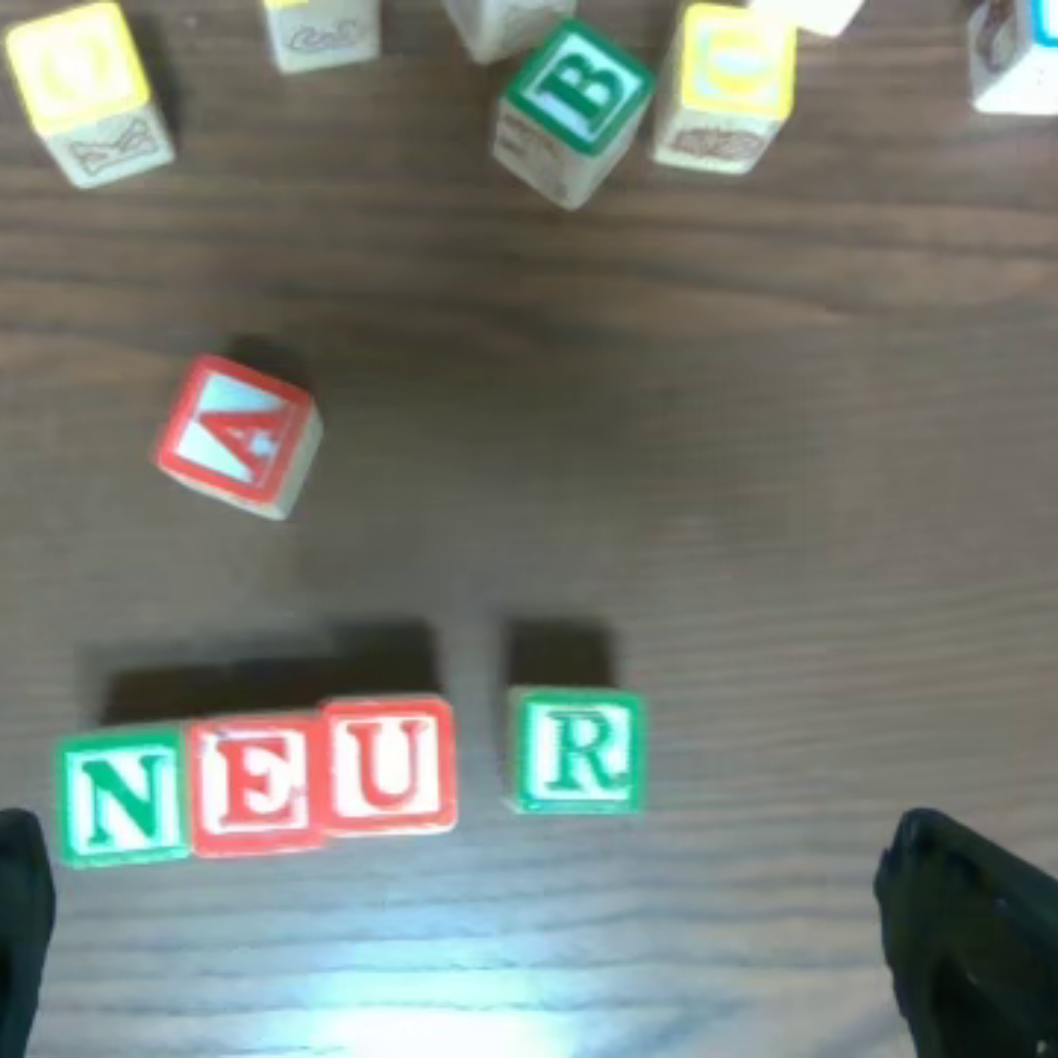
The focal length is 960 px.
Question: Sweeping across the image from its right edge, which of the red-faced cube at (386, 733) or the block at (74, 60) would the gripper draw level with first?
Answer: The red-faced cube

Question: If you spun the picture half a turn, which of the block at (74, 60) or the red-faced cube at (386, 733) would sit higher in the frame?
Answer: The red-faced cube

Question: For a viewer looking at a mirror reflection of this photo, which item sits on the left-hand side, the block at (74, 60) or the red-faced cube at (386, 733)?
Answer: The red-faced cube

